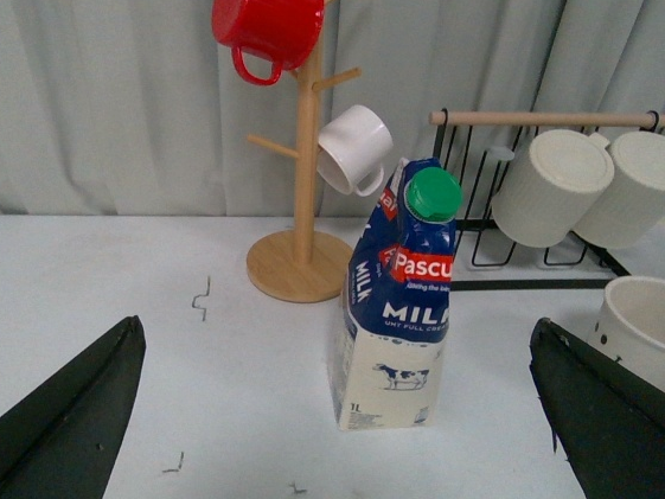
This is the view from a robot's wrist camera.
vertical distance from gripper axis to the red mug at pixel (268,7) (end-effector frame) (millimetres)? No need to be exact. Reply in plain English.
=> Should be 32 mm up.
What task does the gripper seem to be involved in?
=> It seems to be handling or arranging drinkware and a carton.
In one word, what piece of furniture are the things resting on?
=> Table
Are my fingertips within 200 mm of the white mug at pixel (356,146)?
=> no
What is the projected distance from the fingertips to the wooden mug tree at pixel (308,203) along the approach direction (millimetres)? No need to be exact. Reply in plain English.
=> Something like 352 mm.
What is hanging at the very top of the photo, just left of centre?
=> It is a red mug hanging from a wooden stand.
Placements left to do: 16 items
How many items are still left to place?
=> There are 16 items left to place.
